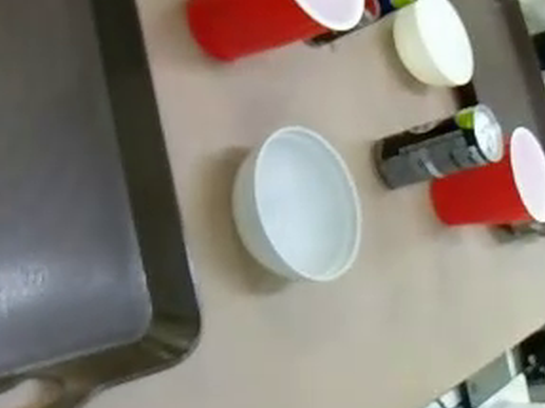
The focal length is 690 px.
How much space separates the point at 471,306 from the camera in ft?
2.443

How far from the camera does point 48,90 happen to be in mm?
412

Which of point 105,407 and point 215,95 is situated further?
point 215,95

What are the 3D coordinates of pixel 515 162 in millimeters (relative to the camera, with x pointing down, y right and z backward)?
(-43, 236, -644)

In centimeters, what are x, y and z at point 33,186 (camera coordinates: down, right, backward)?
(-1.2, -14.0, -38.9)

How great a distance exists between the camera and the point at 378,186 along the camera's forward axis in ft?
2.150

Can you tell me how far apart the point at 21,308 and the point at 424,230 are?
1.483 feet

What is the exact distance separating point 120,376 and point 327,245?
21.1cm

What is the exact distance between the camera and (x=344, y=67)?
66.3 cm

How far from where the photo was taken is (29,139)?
15.50 inches

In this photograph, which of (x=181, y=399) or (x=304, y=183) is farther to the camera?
(x=304, y=183)

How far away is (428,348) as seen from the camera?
65.8 centimetres

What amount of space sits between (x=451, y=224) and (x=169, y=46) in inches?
15.06

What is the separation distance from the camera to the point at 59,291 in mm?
387

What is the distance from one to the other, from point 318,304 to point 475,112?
20.7cm

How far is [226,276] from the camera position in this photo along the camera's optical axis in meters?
0.492

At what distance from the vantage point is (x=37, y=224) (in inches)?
15.17

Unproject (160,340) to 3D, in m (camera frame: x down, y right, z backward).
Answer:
(0.085, -0.071, -0.422)

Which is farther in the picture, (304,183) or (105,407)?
(304,183)

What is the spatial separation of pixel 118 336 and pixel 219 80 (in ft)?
0.721

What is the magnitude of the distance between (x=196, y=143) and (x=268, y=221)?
78 mm
